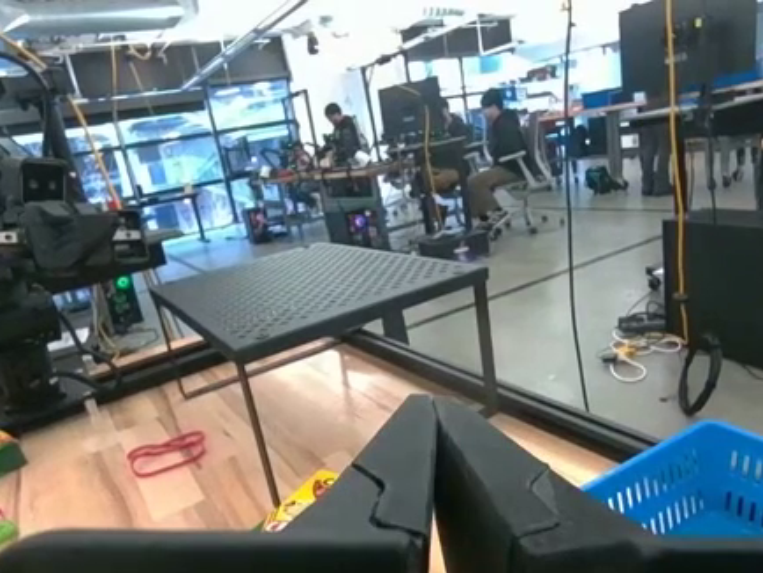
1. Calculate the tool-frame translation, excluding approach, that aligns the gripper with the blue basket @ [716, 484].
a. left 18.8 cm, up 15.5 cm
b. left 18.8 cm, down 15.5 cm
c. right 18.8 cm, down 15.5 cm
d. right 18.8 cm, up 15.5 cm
c
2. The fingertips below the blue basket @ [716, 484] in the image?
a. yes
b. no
b
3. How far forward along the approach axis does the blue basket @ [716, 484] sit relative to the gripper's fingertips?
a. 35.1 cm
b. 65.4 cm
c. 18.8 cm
c
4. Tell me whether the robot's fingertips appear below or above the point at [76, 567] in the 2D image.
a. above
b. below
a
